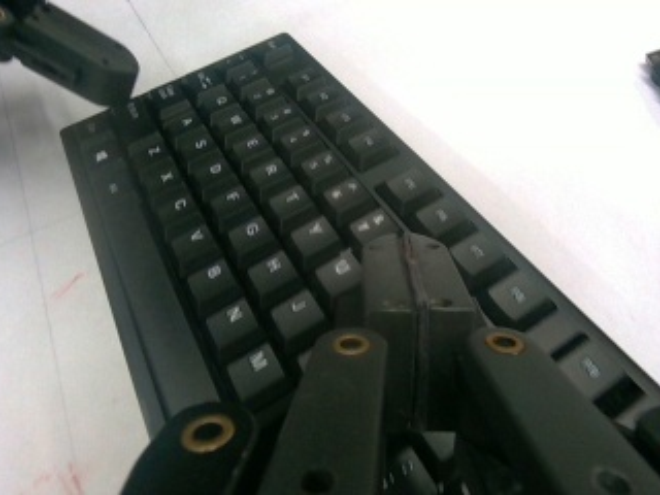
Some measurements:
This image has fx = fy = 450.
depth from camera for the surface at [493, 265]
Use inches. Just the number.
5.6
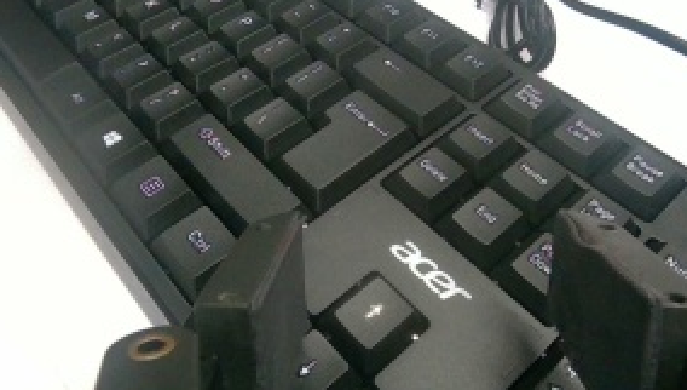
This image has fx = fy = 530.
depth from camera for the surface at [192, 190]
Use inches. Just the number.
5.9
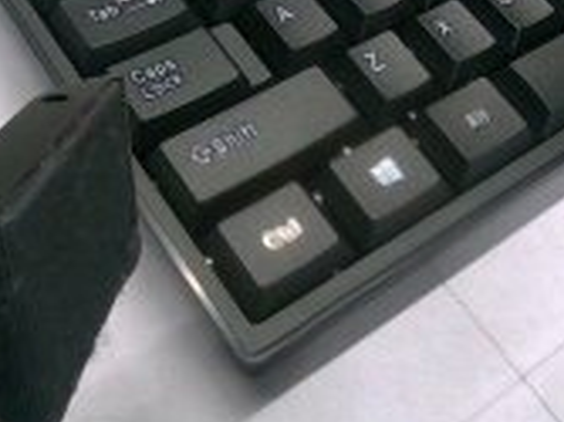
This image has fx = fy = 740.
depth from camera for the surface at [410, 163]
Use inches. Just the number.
5.4
